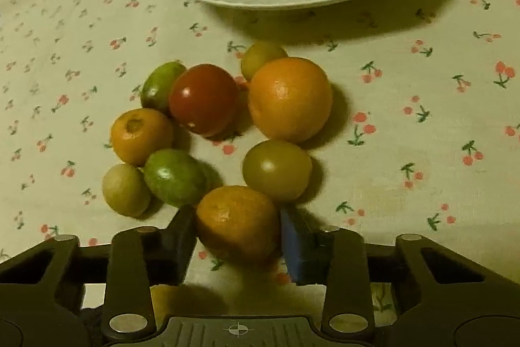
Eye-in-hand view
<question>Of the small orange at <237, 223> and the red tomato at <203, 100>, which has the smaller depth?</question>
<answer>small orange</answer>
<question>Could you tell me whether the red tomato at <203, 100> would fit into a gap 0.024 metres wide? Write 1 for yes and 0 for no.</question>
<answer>0</answer>
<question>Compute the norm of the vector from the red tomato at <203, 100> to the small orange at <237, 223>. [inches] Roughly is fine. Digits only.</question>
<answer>3</answer>
